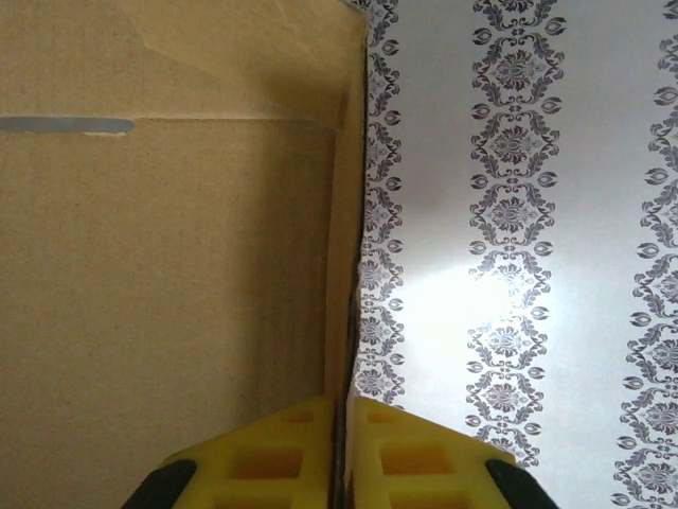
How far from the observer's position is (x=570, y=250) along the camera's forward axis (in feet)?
1.174

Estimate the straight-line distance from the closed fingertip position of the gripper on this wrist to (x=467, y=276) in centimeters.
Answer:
32.1

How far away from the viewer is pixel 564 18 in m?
0.323

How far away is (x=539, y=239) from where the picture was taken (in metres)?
0.364

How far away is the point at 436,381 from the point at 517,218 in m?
0.178

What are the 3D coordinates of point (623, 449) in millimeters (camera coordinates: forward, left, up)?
(378, -261, -174)

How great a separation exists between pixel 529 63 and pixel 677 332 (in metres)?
0.255

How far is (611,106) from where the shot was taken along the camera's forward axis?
0.326 metres

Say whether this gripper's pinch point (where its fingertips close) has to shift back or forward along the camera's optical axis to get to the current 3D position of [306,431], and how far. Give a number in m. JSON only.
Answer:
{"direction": "back", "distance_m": 0.019}

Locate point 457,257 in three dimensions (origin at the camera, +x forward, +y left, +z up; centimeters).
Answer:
(39.0, -11.0, 0.2)

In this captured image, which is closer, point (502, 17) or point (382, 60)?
point (502, 17)

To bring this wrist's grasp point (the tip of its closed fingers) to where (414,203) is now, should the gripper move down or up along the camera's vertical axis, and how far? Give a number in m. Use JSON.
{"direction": "up", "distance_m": 0.088}

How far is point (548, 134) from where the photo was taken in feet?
1.129

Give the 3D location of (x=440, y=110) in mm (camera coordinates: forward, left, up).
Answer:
(367, -89, 131)

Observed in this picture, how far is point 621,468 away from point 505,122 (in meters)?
0.333

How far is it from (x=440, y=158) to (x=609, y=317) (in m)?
0.203

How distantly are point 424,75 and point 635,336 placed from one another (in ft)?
0.954

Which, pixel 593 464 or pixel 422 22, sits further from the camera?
pixel 593 464

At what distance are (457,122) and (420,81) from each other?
49 mm

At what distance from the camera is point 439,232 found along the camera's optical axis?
0.390m

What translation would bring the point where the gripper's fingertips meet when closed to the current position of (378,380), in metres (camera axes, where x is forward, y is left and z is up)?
(0.348, -0.041, -0.093)

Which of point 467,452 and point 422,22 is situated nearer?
point 467,452

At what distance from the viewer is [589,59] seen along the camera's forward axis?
0.324m

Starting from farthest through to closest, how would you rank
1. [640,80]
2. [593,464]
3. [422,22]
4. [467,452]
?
1. [593,464]
2. [422,22]
3. [640,80]
4. [467,452]

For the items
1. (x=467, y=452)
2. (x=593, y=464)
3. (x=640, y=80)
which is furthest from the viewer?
(x=593, y=464)

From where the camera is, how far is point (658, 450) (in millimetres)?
368

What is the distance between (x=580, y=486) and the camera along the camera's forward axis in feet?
1.305
